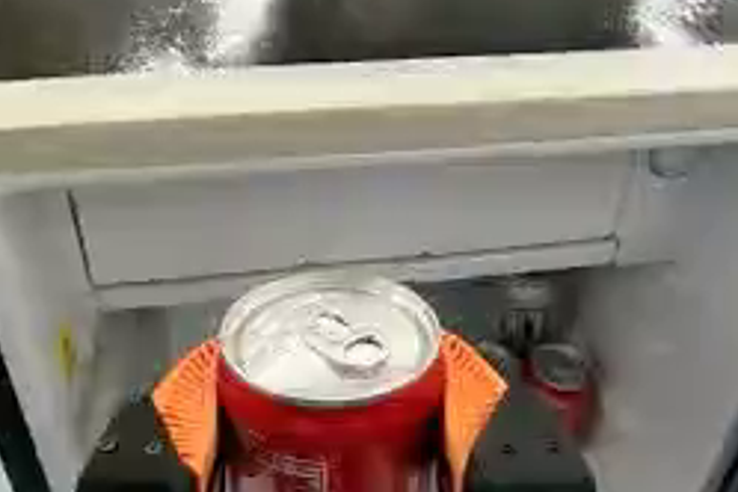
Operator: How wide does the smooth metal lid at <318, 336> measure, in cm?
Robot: Close to 5.7 centimeters.
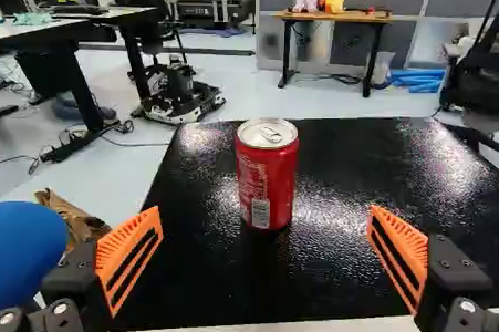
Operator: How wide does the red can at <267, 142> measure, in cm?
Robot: Close to 5.3 centimeters.
